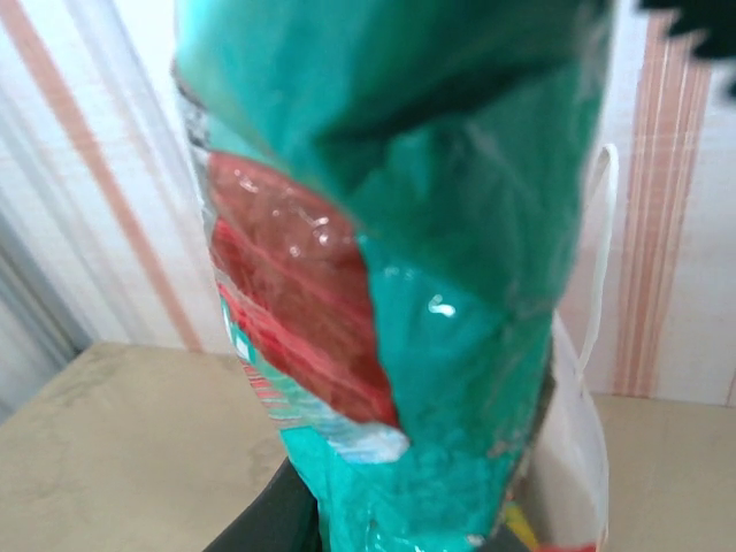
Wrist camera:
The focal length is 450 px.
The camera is 437 mm above the table.
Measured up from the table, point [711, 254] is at 183 mm.
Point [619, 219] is 219 mm above the table.
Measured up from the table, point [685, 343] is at 81 mm.
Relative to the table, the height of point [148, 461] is 0 mm.
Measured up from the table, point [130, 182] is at 294 mm.
